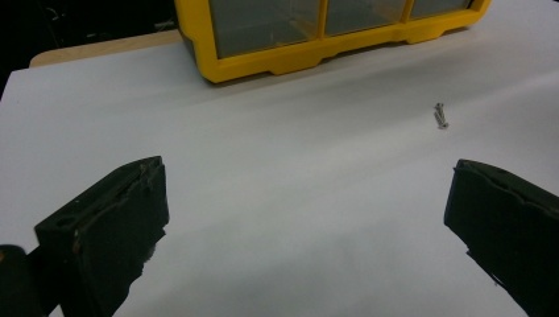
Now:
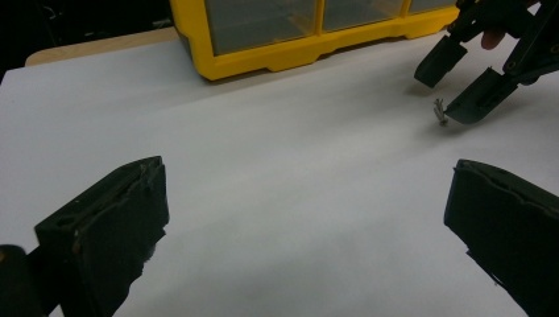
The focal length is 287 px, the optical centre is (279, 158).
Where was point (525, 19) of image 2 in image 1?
moved
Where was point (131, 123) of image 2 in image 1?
[135, 124]
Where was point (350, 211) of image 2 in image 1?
[352, 214]
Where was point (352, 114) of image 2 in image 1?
[354, 117]
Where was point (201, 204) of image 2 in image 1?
[204, 204]
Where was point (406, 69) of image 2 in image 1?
[409, 74]
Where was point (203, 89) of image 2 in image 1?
[207, 91]
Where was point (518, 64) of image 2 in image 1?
moved
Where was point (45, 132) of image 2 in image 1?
[50, 133]
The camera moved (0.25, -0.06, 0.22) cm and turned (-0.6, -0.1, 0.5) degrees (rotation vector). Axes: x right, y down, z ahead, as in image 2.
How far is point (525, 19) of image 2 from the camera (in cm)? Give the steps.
Same point in image 1: it moved, so can't triangulate
Depth by eye ≈ 20.8 cm
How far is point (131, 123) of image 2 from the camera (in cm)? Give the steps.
Same point in image 1: (135, 124)
Lens distortion: small
Without the rotation = (135, 124) rotated by (0.6, 0.1, -0.5) degrees = (135, 122)
Parallax in x = 135 − 131 = 4 px, too small to triangulate
Depth by eye ≈ 24.7 cm
